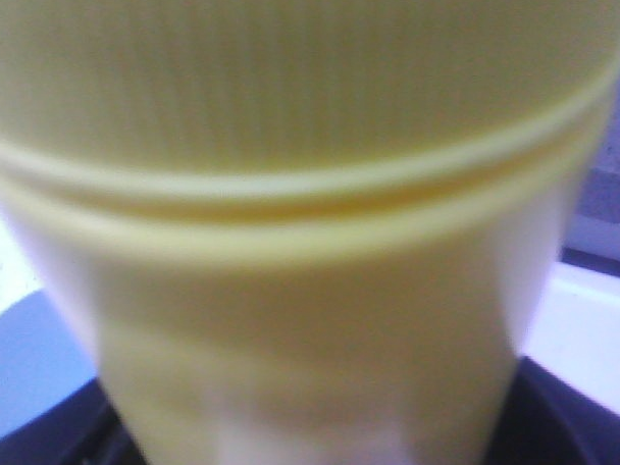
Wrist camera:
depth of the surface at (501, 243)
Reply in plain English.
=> 0.074 m or so.
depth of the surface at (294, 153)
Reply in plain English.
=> 0.062 m or so.
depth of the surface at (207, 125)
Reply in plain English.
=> 0.061 m or so.
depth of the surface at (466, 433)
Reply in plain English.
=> 0.069 m or so.
